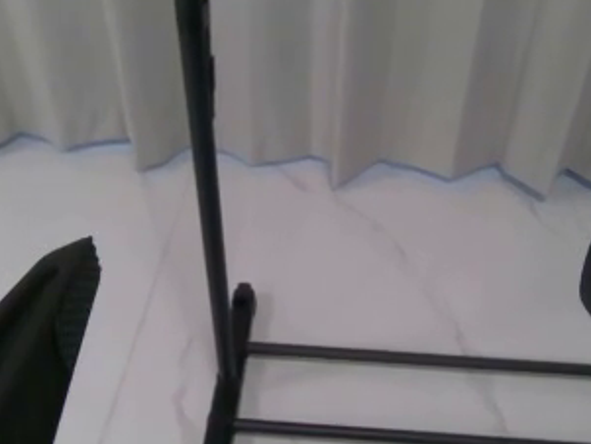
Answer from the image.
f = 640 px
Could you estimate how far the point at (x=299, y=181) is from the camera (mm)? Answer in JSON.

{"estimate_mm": 1352}

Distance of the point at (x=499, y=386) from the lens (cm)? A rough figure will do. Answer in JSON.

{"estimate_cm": 95}

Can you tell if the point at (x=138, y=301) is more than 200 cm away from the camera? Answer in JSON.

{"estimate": false}

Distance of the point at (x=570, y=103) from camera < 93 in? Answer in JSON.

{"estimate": true}

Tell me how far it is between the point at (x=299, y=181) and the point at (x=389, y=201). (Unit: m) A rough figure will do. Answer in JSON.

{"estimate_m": 0.19}

